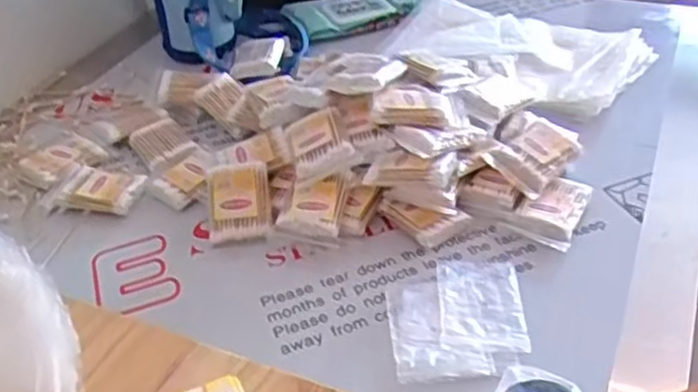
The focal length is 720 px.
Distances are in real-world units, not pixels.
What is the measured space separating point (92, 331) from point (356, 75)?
35.0cm

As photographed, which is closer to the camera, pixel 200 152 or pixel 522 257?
pixel 522 257

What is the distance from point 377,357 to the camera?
554mm

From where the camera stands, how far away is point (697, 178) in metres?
0.704

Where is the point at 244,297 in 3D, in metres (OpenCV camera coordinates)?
(-0.089, 0.087, 0.620)

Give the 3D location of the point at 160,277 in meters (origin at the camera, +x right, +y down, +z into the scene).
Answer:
(-0.169, 0.073, 0.646)

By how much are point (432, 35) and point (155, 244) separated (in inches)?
18.85

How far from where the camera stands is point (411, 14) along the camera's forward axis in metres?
1.012

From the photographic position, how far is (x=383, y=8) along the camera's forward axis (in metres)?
1.038

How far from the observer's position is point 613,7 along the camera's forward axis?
101.8cm

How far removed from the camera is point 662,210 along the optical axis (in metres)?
0.672

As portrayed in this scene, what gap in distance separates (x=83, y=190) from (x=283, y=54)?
12.11 inches

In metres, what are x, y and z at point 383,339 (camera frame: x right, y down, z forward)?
(0.027, 0.113, 0.569)

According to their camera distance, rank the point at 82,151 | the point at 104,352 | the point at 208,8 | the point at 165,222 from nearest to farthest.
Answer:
the point at 104,352 → the point at 165,222 → the point at 82,151 → the point at 208,8

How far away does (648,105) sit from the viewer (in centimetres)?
83.9

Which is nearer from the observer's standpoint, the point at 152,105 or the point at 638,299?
the point at 638,299

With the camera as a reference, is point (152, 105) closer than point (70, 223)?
No

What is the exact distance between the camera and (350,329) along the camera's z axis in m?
0.586

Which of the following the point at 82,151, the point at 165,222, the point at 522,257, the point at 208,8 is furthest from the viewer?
the point at 208,8

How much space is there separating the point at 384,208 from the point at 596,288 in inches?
7.82

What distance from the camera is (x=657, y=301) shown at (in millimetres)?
608

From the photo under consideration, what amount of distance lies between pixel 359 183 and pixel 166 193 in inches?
7.88

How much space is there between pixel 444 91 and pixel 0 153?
0.496 metres
